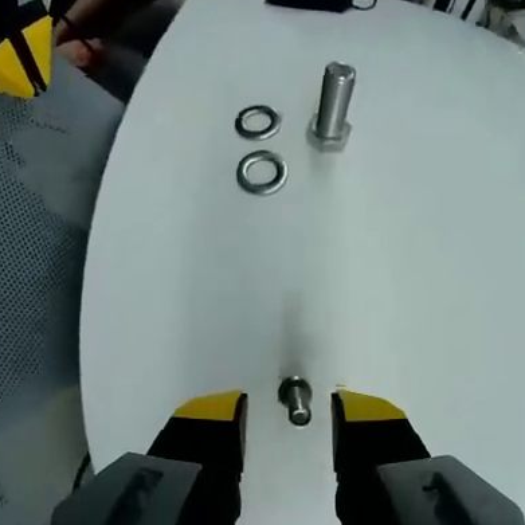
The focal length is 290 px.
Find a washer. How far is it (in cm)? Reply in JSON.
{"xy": [258, 188], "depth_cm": 19.4}
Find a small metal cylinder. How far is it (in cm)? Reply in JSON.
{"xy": [339, 77], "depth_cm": 13.5}
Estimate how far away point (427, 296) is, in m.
0.179
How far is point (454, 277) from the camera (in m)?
0.181
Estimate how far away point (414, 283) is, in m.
0.181
